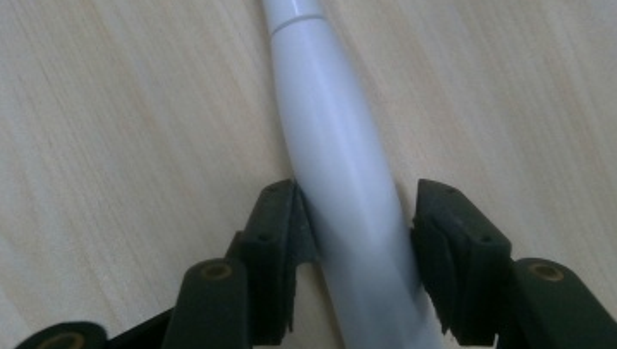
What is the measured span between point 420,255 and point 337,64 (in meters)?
0.049

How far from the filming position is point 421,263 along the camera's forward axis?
8.5 centimetres

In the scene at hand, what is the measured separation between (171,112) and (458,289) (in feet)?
0.298

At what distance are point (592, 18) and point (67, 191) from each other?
0.567 ft

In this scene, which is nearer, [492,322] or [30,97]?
[492,322]

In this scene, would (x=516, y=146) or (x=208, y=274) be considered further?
(x=516, y=146)

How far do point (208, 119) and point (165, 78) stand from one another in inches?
0.68

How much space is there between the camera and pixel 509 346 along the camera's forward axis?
0.063 meters

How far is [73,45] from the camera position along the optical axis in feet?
0.366

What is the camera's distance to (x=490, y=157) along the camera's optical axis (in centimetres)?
11.7

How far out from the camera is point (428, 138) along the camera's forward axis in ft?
0.381

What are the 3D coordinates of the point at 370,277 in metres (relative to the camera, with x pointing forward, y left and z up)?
(0.083, -0.014, -0.023)

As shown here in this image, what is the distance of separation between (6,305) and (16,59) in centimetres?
7.1

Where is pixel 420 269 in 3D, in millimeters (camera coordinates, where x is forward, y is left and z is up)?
(87, -26, -22)

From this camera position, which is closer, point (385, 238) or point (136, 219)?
point (385, 238)

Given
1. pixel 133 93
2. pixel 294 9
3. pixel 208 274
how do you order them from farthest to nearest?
1. pixel 133 93
2. pixel 294 9
3. pixel 208 274

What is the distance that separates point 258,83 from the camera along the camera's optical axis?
0.114m

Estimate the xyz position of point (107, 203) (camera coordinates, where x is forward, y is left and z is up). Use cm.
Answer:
(11.1, 5.9, -0.9)

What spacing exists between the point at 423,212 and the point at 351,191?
18 mm

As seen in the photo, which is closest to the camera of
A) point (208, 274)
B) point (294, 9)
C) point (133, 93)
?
point (208, 274)

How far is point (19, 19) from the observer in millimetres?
111

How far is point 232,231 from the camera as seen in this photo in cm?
11.3

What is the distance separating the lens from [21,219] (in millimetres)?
110
